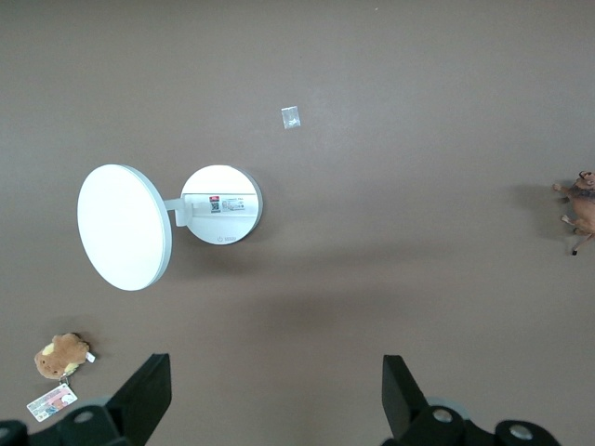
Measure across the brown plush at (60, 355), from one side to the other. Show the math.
Physical size ≈ 6.1 cm
Opposite edges: (49, 344), (75, 370)
Apparent size = √((75 - 49)² + (370 - 344)²) = 37 px
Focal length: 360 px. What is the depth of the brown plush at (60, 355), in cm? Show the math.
Distance from the camera = focal length · physical size / apparent size = 360 · 6.1 / 37 = 59.4 cm
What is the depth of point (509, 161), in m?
0.527
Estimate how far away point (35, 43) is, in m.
0.549
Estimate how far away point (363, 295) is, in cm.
56.8
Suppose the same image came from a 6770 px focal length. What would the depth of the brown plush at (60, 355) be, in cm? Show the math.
Distance from the camera = focal length · physical size / apparent size = 6770 · 6.1 / 37 = 1116.1 cm
